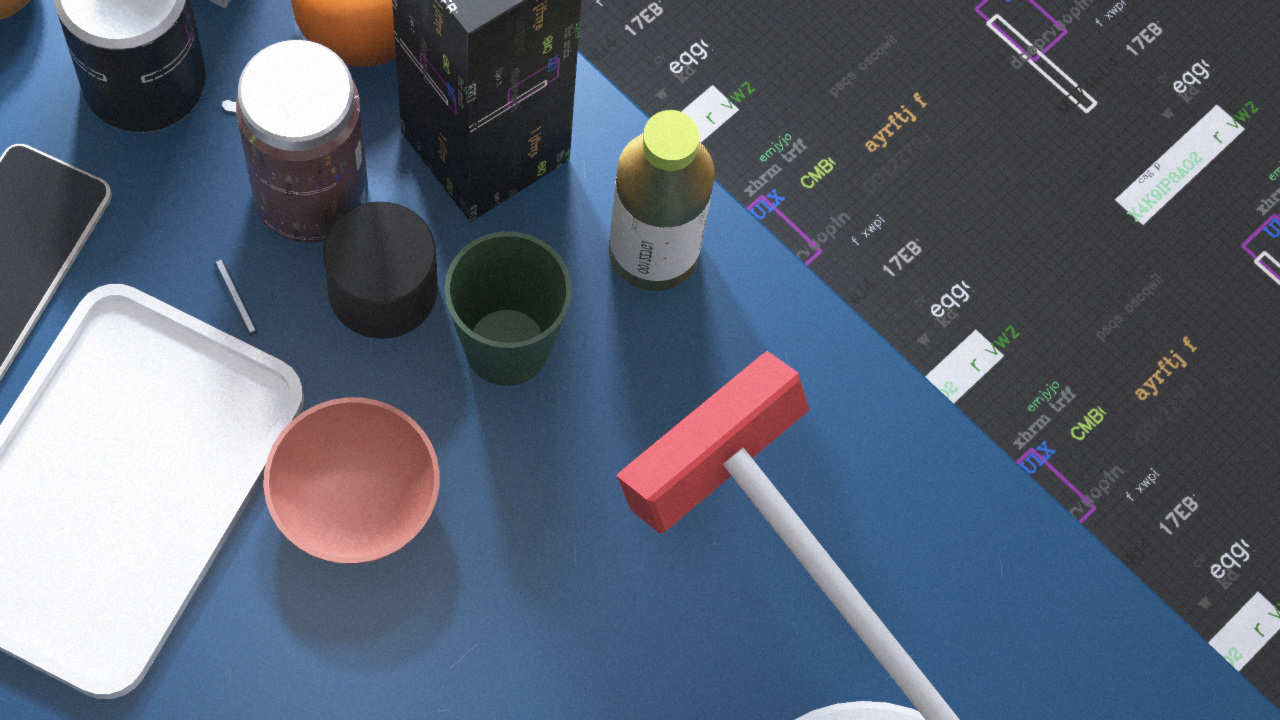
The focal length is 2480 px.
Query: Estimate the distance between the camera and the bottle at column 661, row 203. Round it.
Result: roughly 1.4 m
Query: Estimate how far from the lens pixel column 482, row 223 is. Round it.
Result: roughly 1.5 m
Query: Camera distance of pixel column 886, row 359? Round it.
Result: roughly 1.4 m
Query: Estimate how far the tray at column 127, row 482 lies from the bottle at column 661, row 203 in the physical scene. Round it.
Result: roughly 0.3 m
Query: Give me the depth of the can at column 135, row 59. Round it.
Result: roughly 1.4 m
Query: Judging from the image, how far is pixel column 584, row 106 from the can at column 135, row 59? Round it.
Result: roughly 0.3 m
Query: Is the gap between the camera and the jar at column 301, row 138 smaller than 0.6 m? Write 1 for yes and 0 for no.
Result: 0
